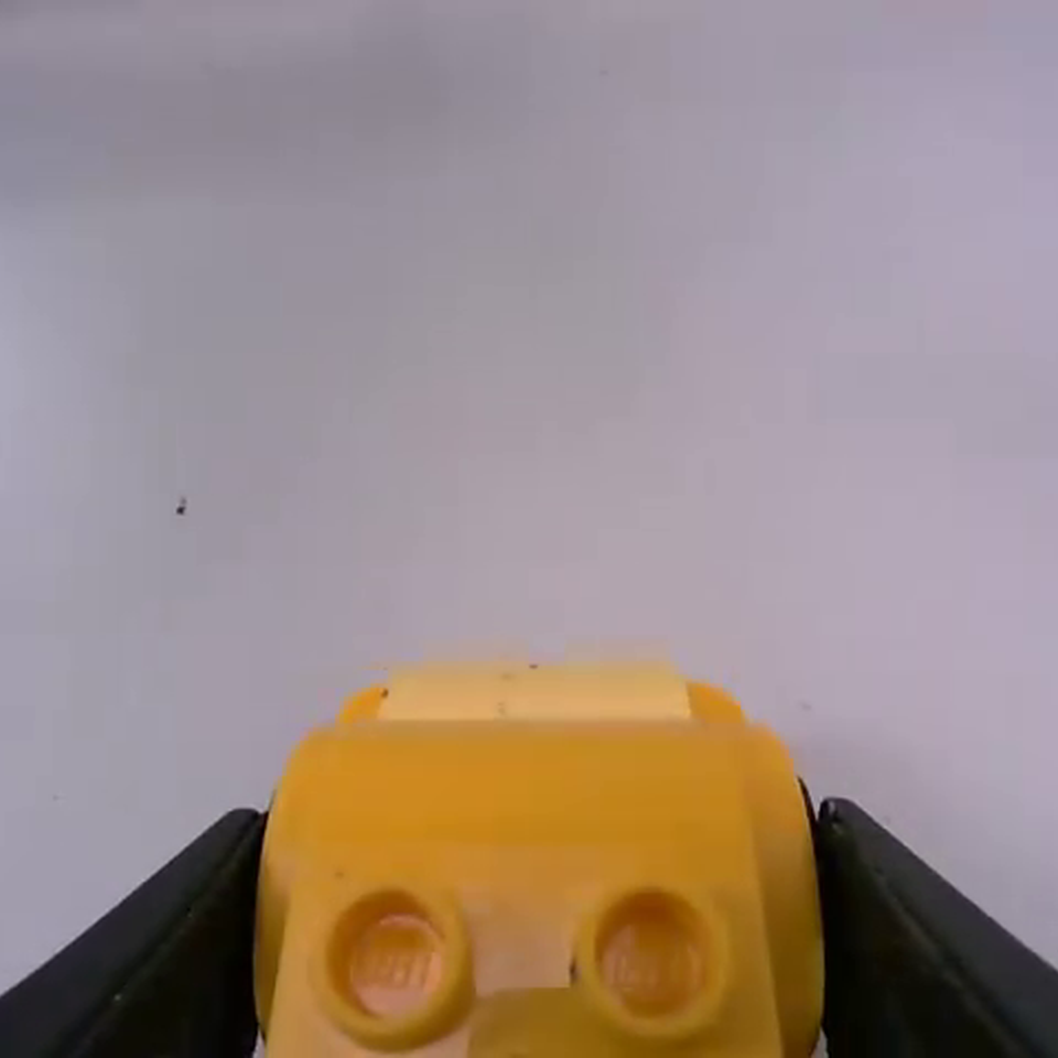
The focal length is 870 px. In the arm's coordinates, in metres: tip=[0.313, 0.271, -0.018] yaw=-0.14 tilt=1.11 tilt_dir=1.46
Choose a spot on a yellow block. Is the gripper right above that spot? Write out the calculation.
Yellow block: at (576, 880)
Spot straight below the gripper: (538, 856)
Offset right in the picture ≈ 0.005 m
Offset up in the picture ≈ -0.010 m
Picture right, in the arm's axes = (cos(yaw), sin(yaw)) = (cos(-0.14), sin(-0.14)) = (0.990, -0.140)
Picture up, in the arm's axes = (-sin(yaw), cos(yaw)) = (0.140, 0.990)
Move = offset right × picture right + offset up × picture up = 0.005 × (0.990, -0.140) + (-0.010) × (0.140, 0.990) = (0.004, -0.011) m
New position = tip + move = (0.313, 0.271) + (0.004, -0.011) = (0.317, 0.260) m
Length of the move = √(0.004² + (-0.011)²) = 0.012 m
Lined up (within 0.02 m)? 0.012 < 0.02, so yes
